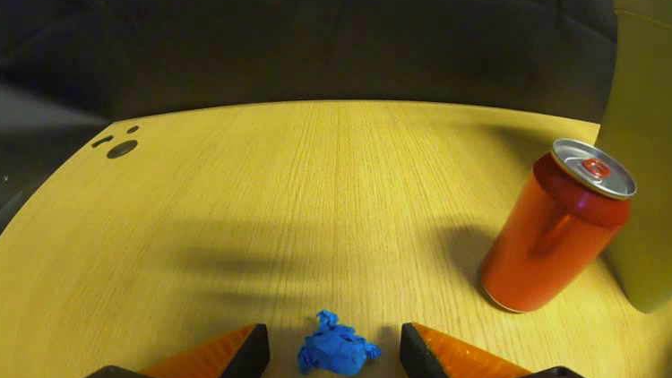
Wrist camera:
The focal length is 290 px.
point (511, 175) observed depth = 29 cm
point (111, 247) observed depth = 20 cm
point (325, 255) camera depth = 20 cm
